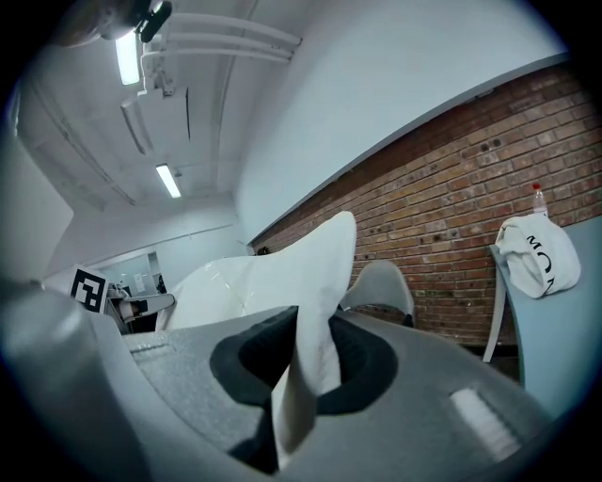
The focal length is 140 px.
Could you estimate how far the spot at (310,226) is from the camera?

1.52 m

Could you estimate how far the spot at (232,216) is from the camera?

3.88 m

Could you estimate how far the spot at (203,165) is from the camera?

2.41 m

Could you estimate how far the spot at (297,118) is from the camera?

1.02 m

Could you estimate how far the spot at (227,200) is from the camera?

3.86 m

